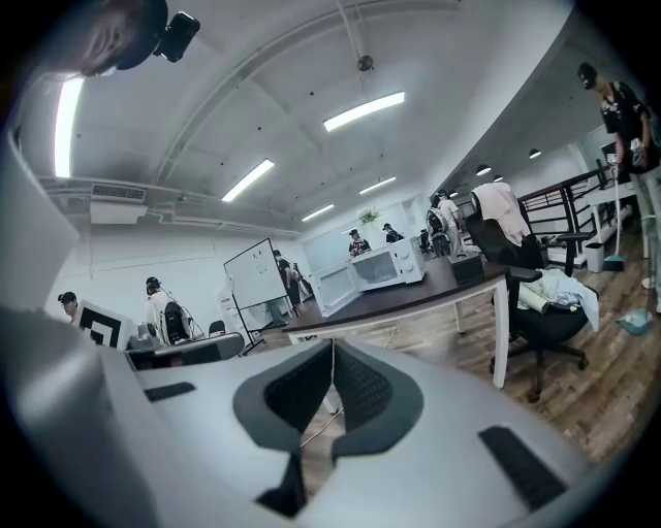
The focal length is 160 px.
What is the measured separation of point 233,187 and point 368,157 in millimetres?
4055

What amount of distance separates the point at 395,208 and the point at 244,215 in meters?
4.927

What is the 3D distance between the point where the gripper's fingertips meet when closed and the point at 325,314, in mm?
753

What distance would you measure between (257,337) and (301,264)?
10.188ft

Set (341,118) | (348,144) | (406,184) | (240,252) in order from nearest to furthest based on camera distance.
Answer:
(341,118)
(348,144)
(240,252)
(406,184)

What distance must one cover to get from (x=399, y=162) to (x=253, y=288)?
19.726ft

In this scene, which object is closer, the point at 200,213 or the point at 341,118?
the point at 341,118

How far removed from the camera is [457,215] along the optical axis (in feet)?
6.700

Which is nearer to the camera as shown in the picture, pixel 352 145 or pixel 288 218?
pixel 352 145

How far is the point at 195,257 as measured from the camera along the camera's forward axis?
9.299 feet

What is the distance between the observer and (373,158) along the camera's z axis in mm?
4472

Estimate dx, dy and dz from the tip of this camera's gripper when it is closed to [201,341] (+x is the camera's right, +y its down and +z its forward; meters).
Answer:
(-0.111, 0.019, 0.001)

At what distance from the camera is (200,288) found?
9.077ft

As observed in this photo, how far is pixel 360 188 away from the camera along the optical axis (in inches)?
210.52

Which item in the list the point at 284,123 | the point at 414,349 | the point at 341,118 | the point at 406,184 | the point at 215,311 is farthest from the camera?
the point at 406,184

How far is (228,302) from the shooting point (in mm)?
2976

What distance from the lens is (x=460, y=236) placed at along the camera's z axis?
2.084 meters

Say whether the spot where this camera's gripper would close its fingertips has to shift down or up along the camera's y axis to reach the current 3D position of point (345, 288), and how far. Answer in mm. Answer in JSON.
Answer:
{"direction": "down", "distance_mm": 111}

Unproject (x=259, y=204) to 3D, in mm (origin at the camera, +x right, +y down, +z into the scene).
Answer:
(-2380, -1891, 4627)

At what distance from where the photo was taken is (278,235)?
211.80 inches

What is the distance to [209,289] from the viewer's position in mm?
2933

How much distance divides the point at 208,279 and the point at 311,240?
3.680 metres

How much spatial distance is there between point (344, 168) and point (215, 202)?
154.83 inches

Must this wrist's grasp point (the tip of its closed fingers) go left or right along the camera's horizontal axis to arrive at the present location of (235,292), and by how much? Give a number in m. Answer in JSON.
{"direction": "left", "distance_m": 1.783}

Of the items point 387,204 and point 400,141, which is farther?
point 387,204

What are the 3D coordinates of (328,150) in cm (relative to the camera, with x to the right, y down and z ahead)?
(-10.9, -292.3, 352.6)

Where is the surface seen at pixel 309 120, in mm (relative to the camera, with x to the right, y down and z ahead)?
(-464, -2785, 2397)
